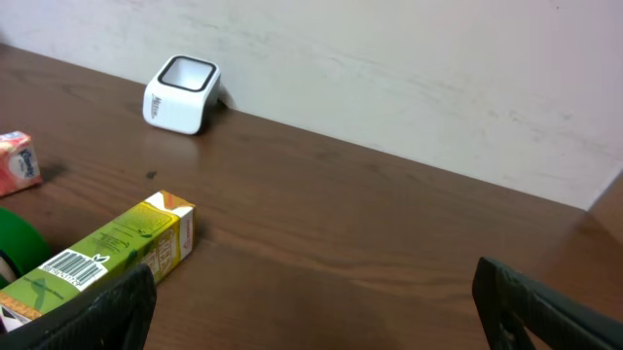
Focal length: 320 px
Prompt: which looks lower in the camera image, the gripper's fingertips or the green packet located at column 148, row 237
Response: the gripper's fingertips

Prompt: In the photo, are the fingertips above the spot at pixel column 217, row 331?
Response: yes

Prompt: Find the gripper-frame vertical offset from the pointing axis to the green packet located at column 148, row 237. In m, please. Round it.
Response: 0.07 m down

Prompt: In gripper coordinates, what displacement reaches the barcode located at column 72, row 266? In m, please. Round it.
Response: 0.15 m to the left, 0.06 m down, 0.08 m forward

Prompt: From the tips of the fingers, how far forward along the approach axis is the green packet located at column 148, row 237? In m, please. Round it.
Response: roughly 0.12 m

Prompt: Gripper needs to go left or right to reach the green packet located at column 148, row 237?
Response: left

